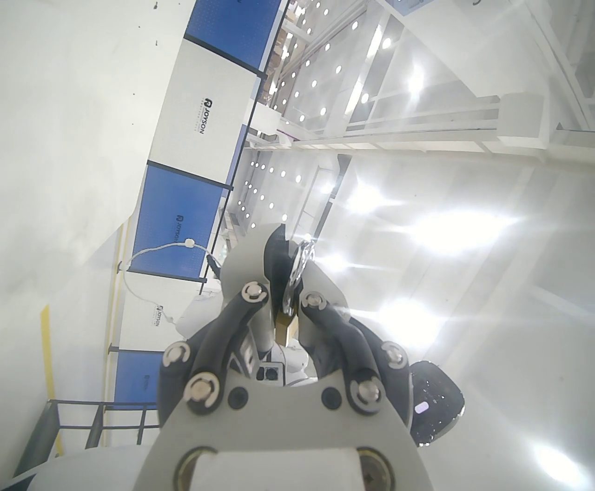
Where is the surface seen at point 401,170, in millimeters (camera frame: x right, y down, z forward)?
(2448, -1618, 4771)

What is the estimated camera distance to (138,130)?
42.3 centimetres

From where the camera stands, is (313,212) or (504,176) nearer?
(504,176)

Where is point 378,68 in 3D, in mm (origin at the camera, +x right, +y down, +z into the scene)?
(2215, -4388, 5295)

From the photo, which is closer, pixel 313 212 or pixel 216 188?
pixel 216 188

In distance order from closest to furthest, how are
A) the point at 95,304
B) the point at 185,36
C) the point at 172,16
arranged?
the point at 172,16 < the point at 185,36 < the point at 95,304

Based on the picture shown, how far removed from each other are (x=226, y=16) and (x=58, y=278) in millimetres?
3126

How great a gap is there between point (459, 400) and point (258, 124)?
8.61m

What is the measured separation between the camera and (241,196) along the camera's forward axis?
11.26 metres

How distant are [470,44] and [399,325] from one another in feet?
14.17

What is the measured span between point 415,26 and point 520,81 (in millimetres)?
1439

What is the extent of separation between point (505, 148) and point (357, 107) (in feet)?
12.99

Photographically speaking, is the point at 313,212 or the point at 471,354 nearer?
the point at 471,354

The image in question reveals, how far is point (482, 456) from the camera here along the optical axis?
2727mm

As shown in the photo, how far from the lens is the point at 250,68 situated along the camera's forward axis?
8.153 feet

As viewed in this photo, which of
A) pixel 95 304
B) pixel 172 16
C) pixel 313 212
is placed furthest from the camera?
pixel 313 212

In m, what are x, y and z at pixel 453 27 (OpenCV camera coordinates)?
(1.868, -2.470, 2.246)

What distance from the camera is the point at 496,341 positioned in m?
2.95

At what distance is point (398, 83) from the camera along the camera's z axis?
4.65m

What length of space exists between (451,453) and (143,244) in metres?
5.52

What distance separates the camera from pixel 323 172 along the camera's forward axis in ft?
23.06

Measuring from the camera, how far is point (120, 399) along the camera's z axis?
4100mm

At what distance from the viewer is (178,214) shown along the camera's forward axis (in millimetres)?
3000
